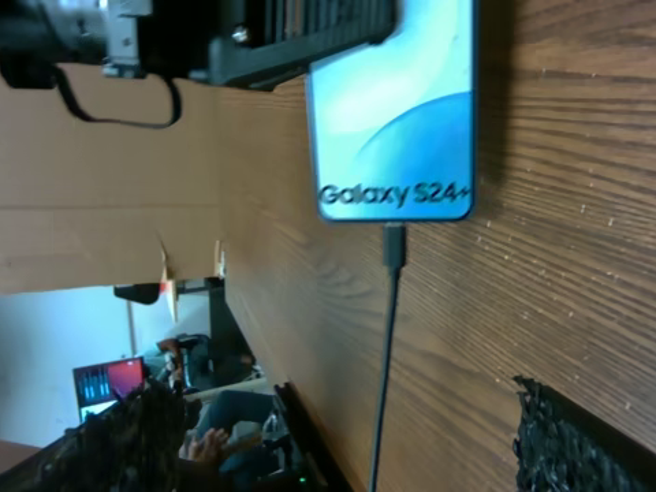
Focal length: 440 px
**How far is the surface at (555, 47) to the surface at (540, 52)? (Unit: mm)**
7 millimeters.

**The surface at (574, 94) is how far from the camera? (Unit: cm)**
17.1 centimeters.

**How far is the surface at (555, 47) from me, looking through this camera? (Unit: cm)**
17.7 centimeters.

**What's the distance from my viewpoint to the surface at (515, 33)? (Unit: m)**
0.195 meters.

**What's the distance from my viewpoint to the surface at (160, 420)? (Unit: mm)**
86 millimeters.

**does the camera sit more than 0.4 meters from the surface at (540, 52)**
Nope.

